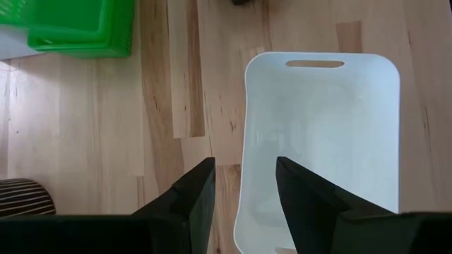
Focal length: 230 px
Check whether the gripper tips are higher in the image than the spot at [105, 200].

yes

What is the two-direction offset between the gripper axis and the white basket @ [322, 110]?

110 mm right and 22 mm down

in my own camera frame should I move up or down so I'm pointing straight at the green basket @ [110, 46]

up

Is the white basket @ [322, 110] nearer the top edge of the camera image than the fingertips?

yes

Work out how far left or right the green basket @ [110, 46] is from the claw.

161 mm left

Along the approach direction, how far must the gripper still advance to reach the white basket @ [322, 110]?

186 mm

